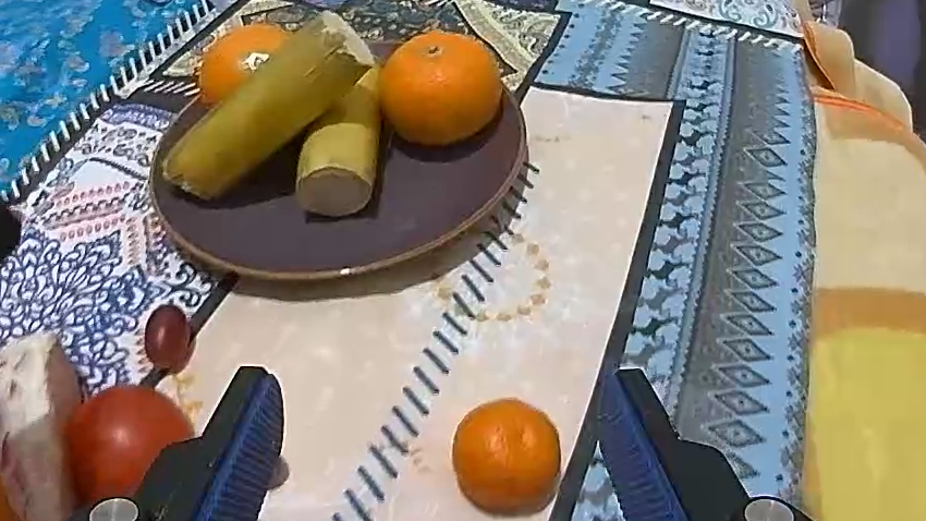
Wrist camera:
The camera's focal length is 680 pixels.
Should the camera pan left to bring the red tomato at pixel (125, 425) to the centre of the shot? yes
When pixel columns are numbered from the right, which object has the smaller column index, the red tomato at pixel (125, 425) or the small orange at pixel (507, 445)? the small orange
